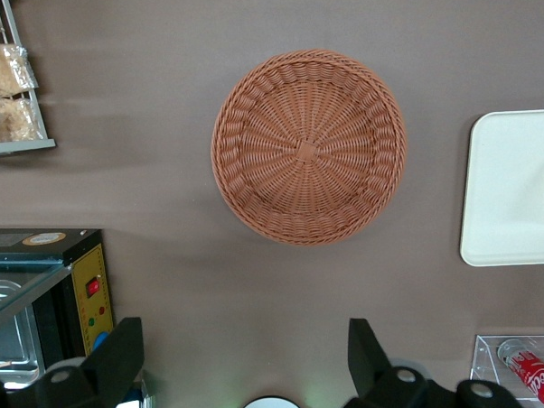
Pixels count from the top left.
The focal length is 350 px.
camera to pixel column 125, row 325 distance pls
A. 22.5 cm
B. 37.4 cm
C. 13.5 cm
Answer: C
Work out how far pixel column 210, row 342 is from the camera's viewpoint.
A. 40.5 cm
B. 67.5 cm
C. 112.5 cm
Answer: B
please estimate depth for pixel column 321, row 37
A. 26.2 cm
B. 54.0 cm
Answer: B
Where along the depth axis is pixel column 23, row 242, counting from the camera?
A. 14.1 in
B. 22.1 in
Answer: B
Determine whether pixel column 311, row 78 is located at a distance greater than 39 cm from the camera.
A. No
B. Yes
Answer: B
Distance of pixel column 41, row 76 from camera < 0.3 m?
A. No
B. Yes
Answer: A
